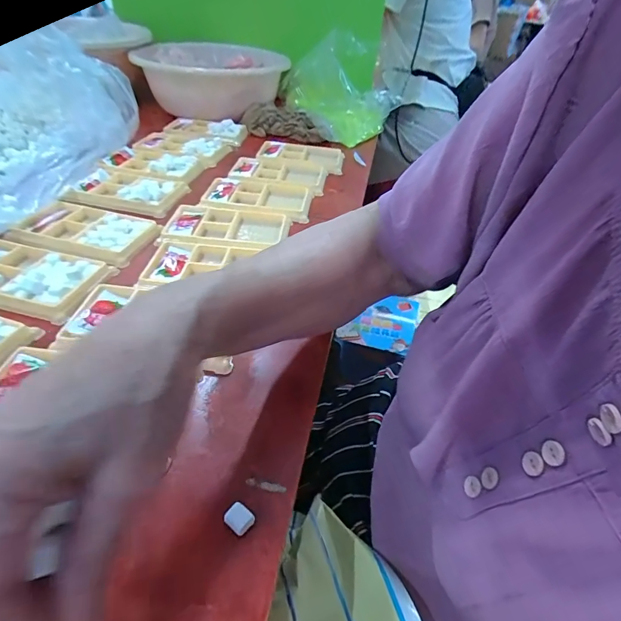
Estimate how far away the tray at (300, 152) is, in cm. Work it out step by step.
Edges: (257, 151), (343, 164)
Real size ≈ 13.6 cm
Size in pixels = sqrt((343 - 257)^2 + (164 - 151)^2) = 87 px
Focal length ≈ 390 px
Depth = focal length * real size / size in pixels = 390 * 13.6 / 87 = 61.0 cm
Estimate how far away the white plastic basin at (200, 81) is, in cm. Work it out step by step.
Edges: (129, 60), (290, 60)
Real size ≈ 28.8 cm
Size in pixels = 290 - 129 = 161 px
Depth = focal length * real size / size in pixels = 390 * 28.8 / 161 = 69.8 cm
